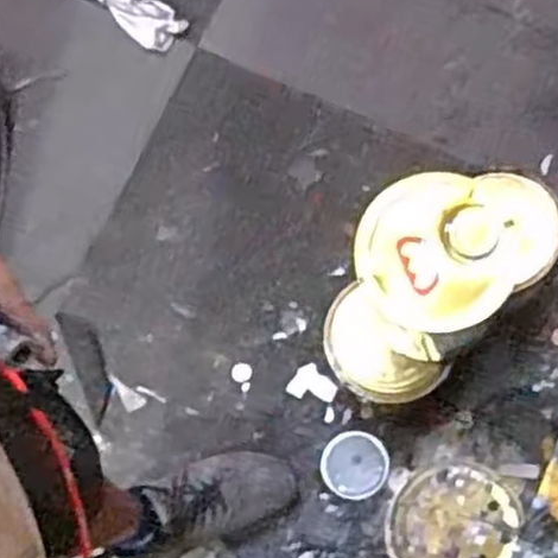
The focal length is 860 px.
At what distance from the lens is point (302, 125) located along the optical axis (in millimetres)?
1382

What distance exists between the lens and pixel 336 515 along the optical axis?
47.90 inches

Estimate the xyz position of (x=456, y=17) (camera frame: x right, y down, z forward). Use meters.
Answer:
(0.294, -0.428, 1.437)

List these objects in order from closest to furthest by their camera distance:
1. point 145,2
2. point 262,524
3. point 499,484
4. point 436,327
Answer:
point 436,327 → point 499,484 → point 262,524 → point 145,2

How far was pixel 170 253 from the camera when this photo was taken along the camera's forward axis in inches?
54.59

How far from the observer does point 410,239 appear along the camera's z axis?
0.867m

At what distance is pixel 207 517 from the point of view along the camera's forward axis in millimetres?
1136

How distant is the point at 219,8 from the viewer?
4.741 ft

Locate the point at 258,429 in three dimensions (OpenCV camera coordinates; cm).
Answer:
(-3.0, 22.1, 126.0)

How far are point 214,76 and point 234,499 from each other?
0.669 meters

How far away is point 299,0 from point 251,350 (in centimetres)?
59.9

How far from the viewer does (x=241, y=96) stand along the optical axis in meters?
1.414

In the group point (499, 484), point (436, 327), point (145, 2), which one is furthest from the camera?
point (145, 2)

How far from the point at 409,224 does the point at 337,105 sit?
0.564 meters

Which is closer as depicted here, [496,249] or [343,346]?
[496,249]

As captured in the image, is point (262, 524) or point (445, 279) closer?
point (445, 279)

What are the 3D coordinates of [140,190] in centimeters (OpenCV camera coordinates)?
(-22.0, -14.0, 142.8)

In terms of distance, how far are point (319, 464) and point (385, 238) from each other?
1.596 feet

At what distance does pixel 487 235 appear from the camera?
86.9 centimetres

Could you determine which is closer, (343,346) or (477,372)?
(343,346)

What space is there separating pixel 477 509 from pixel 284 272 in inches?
19.43

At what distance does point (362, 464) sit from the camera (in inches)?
48.49

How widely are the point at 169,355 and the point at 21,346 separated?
2.504 feet
